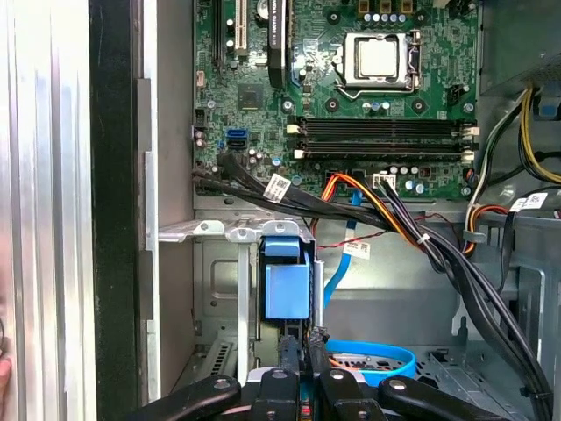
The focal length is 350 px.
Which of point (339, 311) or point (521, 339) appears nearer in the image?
point (521, 339)

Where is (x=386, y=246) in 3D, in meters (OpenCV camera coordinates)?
(0.100, 0.029, 0.324)

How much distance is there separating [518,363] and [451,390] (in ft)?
0.279

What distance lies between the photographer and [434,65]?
0.297 m

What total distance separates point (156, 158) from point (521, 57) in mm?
272

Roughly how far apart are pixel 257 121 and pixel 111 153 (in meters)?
0.171

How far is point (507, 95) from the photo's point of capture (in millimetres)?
302

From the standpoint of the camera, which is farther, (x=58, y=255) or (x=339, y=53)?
(x=58, y=255)

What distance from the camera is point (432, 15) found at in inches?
11.62

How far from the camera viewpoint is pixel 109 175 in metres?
0.147

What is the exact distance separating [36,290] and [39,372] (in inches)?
3.16

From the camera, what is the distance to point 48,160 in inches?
12.67

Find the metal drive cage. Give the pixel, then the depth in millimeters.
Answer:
[219, 230], 165 millimeters

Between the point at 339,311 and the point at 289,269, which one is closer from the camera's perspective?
the point at 289,269

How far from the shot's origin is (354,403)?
0.310ft

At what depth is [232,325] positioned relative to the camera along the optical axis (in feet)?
1.062

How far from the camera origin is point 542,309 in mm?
220

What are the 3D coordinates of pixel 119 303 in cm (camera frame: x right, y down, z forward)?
(-7.0, 3.8, 15.1)
